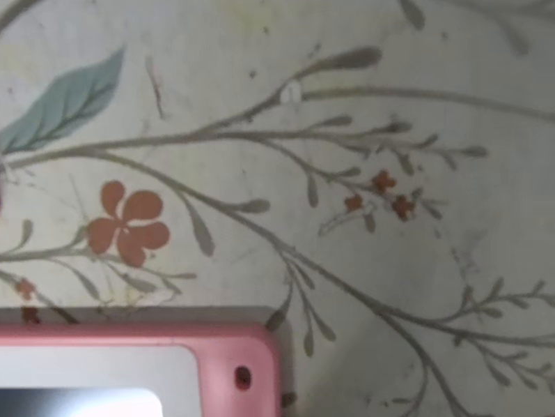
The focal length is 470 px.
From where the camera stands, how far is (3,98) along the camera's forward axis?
3.57 inches

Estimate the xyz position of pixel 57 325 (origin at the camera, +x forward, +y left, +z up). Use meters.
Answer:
(0.096, 0.044, -0.022)

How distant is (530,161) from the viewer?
0.082 m

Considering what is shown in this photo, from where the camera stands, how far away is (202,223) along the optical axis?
0.296 ft

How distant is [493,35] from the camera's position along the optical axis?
0.080 metres

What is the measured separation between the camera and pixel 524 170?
0.082m

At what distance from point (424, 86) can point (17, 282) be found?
85 mm

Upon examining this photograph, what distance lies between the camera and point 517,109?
81mm

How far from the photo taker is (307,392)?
0.093m

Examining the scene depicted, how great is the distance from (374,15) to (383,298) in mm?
46

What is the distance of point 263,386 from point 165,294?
0.084ft

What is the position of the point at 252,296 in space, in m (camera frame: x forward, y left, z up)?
(0.091, 0.005, -0.016)

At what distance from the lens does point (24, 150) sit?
92 mm

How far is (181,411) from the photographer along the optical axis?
9.2 cm

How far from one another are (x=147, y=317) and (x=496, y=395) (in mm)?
72

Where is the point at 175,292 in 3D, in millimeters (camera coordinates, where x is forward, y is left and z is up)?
(93, 20, -16)
